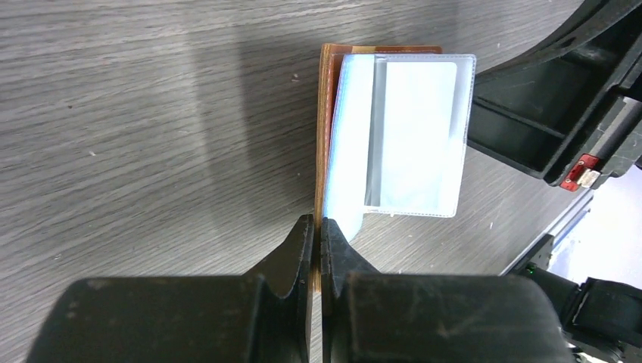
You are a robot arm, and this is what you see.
**The spot at (121, 64) is how far from the camera, in cm?**
12.1 centimetres

**What's the depth to the spot at (574, 340), in cm?**
38.3 centimetres

**Can you measure the spot at (351, 127) to the spot at (566, 249), in cm?**
65.4 centimetres

**Which lies at a shorter distance from the camera: the spot at (158, 335) or the spot at (351, 127)?**
the spot at (158, 335)

**Figure out whether the spot at (566, 249) or the spot at (621, 305) is nearer the camera.**
the spot at (621, 305)

**is the spot at (27, 281) further away than 7 centimetres from cam
True or false?**
true

